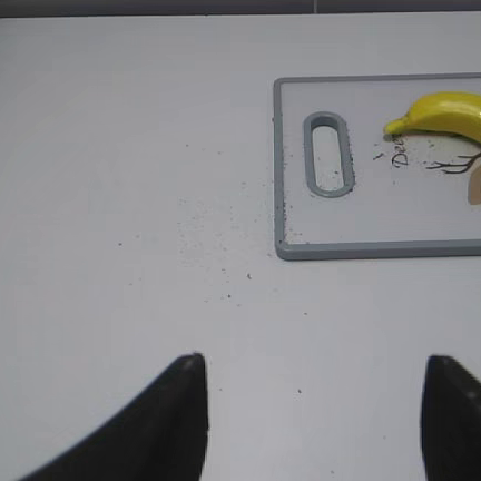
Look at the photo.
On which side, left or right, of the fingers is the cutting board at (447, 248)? right
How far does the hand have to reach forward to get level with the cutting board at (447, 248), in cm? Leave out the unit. 29
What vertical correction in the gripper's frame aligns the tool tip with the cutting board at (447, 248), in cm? down: 7
